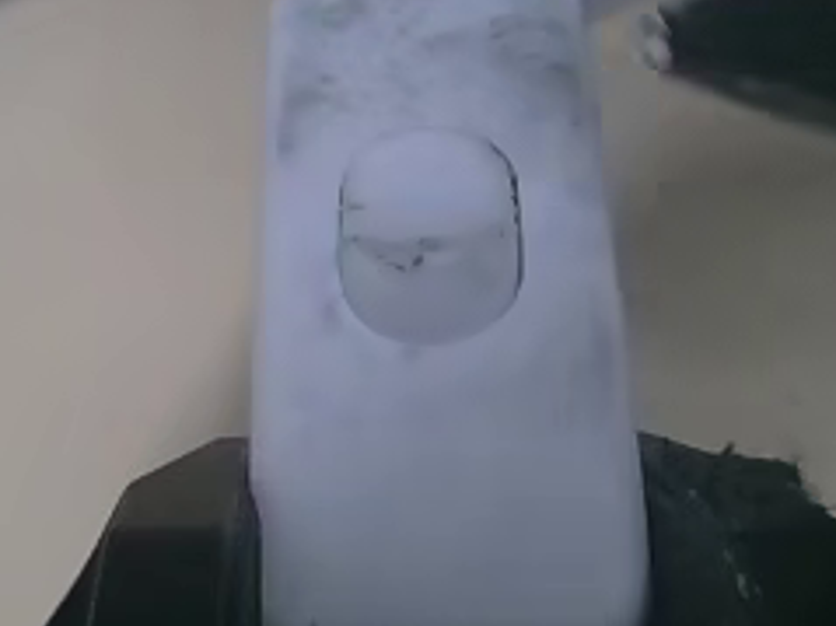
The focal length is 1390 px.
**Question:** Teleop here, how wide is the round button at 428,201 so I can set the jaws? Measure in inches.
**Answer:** 0.4 inches

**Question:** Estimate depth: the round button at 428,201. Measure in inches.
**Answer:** 3.5 inches

